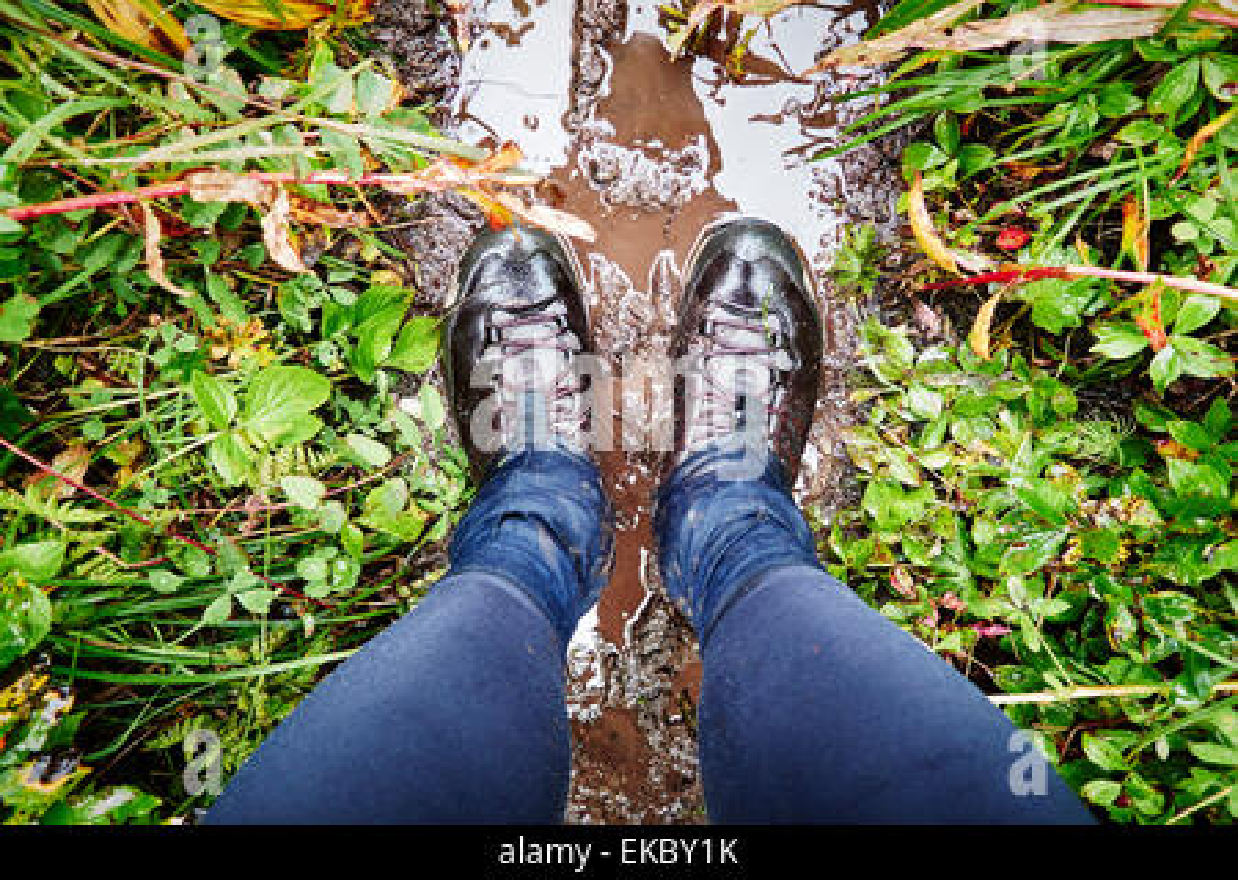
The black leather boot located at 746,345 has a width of 11.9 centimetres.
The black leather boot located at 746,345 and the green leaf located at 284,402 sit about 35.1 centimetres from each other.
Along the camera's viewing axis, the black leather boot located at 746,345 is 63.4 centimetres out.
